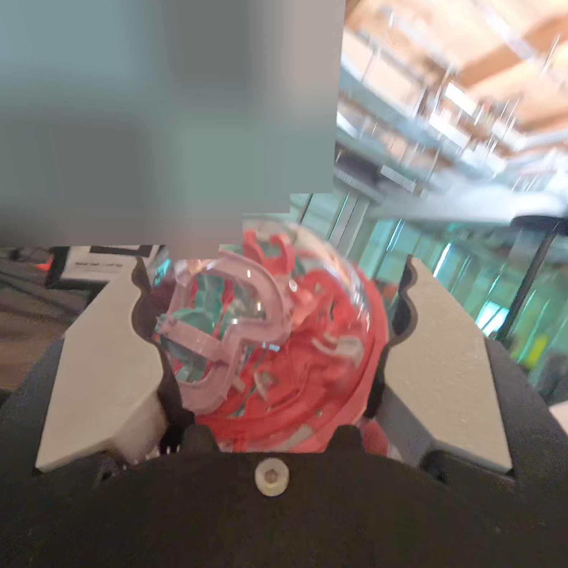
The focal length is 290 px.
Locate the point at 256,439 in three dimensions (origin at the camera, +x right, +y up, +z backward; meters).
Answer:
(-0.013, -0.072, -0.136)

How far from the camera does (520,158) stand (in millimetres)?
2876

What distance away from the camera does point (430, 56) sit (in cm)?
279.5

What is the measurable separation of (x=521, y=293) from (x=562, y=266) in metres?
3.493

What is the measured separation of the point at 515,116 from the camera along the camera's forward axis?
3132mm

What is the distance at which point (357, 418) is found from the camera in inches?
6.16

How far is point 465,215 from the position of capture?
12.161 ft

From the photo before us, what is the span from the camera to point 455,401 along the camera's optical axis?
6.8 centimetres

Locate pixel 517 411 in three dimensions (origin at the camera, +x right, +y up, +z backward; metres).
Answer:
(0.052, -0.028, -0.067)

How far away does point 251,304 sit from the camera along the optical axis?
152mm

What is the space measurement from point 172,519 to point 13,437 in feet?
0.131

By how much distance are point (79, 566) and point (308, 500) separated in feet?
0.109

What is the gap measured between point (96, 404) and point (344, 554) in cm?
5.6

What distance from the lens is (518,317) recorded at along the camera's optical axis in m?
4.631

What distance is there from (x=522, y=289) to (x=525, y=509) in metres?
2.203

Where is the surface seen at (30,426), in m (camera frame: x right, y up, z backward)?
(-0.053, -0.030, -0.059)

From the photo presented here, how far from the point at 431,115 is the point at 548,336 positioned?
379.1cm

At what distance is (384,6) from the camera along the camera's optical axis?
2.438m
